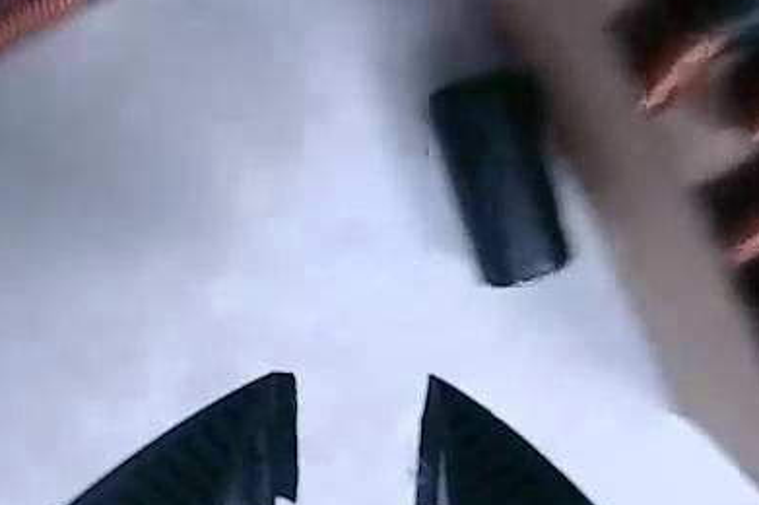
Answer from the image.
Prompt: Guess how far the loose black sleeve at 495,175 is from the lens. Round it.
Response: approx. 14 cm

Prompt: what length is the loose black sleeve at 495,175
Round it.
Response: approx. 4 cm

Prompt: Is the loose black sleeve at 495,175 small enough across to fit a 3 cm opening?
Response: yes

